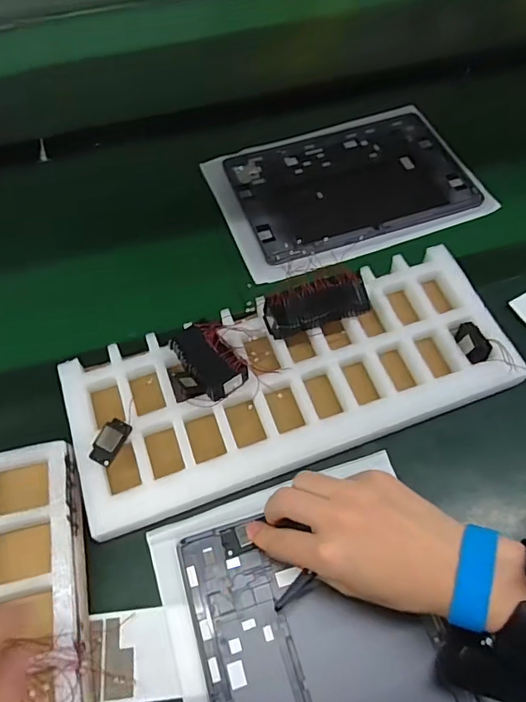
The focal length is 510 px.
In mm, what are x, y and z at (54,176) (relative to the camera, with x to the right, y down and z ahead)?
(-293, -245, 728)

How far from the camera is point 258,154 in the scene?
2.021 feet

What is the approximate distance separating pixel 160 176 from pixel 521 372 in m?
0.58

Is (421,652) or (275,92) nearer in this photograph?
(421,652)

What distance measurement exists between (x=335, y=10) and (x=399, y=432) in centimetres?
90.4

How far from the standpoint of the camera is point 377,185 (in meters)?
0.59

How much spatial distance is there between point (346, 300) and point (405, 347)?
6.6cm

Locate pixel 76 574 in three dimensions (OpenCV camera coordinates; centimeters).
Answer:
(-13.2, 15.9, 35.9)

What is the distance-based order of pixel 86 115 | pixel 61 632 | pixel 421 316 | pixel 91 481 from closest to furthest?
pixel 61 632 < pixel 91 481 < pixel 421 316 < pixel 86 115

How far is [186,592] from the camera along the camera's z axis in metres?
0.37

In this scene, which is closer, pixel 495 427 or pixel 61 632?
pixel 61 632

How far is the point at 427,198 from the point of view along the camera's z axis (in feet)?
1.88

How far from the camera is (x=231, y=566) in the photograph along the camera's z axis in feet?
1.25

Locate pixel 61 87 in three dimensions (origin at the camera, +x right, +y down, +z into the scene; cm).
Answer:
(-27.2, -35.6, 70.3)

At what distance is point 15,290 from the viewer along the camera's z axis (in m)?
0.71

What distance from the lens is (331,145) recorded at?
627 millimetres

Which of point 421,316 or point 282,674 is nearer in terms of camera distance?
point 282,674

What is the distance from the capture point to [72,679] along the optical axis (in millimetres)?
316

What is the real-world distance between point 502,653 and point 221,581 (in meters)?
0.19

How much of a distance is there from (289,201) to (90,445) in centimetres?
34.4

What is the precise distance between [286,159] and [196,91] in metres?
0.23

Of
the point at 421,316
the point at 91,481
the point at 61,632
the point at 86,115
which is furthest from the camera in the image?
the point at 86,115

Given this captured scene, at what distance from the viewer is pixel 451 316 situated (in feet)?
1.50
